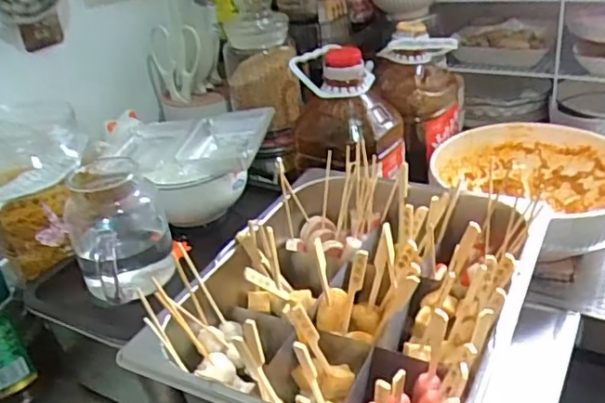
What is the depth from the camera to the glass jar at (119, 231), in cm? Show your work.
Edges: (93, 161), (139, 298)
Physical size across the view: about 13.4 cm
Size in the image = sqrt((139 - 93)^2 + (298 - 161)^2) = 145 px
Focal length: about 590 px
Depth = focal length * physical size / size in the image = 590 * 13.4 / 145 = 54.5 cm
